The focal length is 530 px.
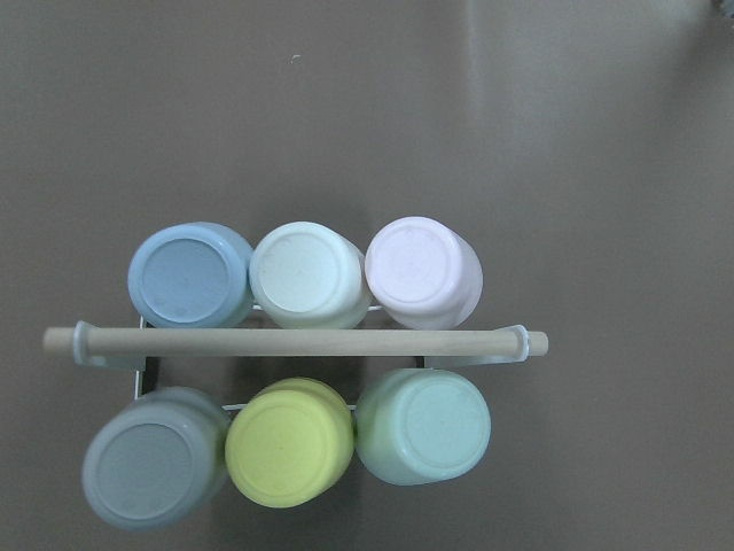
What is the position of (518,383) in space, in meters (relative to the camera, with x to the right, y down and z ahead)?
(0.133, 0.093, 0.471)

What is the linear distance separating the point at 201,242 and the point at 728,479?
20.59 inches

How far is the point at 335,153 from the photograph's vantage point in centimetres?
47.6

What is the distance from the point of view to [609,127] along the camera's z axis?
0.546 meters

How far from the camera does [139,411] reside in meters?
0.257

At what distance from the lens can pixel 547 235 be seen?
50.6 cm

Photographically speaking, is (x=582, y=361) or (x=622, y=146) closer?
(x=582, y=361)

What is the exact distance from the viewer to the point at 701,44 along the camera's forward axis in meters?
0.593

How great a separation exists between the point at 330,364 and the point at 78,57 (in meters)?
0.330

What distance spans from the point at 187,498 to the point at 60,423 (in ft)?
0.636

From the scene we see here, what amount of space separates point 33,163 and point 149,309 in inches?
9.36

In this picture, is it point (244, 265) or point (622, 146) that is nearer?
point (244, 265)

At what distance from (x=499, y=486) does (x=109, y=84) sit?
0.469 metres

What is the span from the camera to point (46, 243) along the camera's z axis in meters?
0.409

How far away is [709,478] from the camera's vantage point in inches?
19.43

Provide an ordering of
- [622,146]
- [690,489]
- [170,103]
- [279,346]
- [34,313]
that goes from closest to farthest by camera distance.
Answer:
[279,346], [34,313], [170,103], [690,489], [622,146]

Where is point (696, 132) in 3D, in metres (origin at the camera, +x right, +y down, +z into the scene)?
(0.352, -0.156, 0.569)

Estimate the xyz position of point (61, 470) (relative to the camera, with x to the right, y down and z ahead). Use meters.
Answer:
(-0.220, 0.138, 0.382)

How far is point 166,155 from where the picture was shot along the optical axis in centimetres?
44.2

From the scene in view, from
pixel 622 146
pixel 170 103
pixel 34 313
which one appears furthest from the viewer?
pixel 622 146

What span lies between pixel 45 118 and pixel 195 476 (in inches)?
13.08

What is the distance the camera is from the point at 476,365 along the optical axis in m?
0.466

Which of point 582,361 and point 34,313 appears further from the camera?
point 582,361
